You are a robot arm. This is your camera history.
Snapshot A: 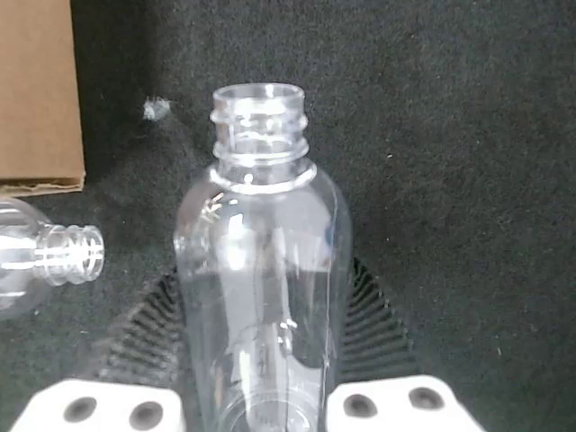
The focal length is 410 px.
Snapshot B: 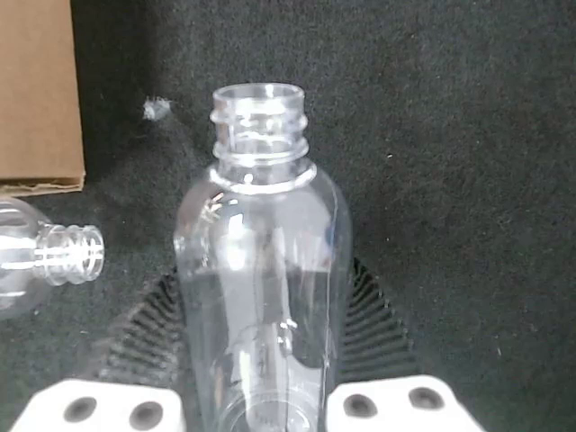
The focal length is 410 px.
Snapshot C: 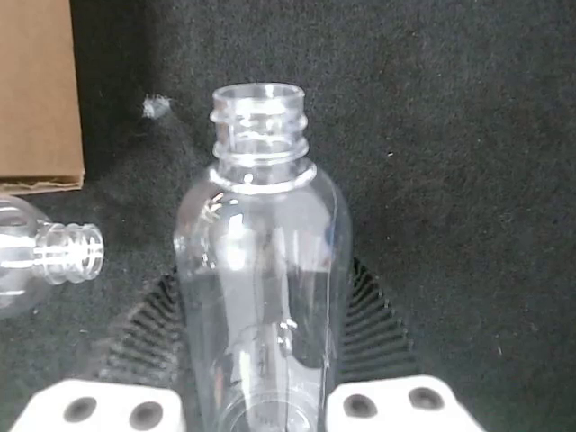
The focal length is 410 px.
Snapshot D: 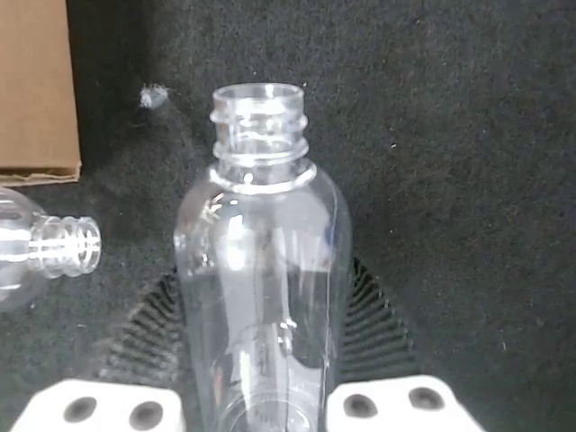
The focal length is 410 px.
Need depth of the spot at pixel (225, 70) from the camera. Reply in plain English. Its depth is about 145mm.
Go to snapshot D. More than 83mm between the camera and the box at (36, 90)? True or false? True.
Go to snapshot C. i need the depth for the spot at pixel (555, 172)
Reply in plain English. Roughly 146mm from the viewpoint.
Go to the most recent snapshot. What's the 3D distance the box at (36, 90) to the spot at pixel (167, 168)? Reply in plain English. roughly 46mm
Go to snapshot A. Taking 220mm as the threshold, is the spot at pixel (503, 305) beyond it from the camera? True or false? False.
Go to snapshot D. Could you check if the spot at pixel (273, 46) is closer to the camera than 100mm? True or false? False.
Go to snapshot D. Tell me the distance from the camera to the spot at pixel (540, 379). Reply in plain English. Its depth is about 151mm.
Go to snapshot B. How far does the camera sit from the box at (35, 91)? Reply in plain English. Roughly 119mm from the viewpoint.
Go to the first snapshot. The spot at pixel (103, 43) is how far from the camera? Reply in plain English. It's roughly 151mm from the lens.
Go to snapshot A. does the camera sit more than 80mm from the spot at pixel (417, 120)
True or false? True.
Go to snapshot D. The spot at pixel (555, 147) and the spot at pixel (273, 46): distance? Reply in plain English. Roughly 104mm.
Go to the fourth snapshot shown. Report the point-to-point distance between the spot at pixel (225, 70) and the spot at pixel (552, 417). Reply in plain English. Roughly 175mm in a straight line.
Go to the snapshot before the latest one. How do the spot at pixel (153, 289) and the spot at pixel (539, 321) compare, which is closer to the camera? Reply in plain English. The spot at pixel (153, 289), by the look of it.
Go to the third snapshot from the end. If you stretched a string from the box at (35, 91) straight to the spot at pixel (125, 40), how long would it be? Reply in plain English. About 44mm apart.
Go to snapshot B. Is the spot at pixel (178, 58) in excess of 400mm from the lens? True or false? False.
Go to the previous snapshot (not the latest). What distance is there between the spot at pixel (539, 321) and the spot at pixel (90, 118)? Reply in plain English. My estimate is 182mm.
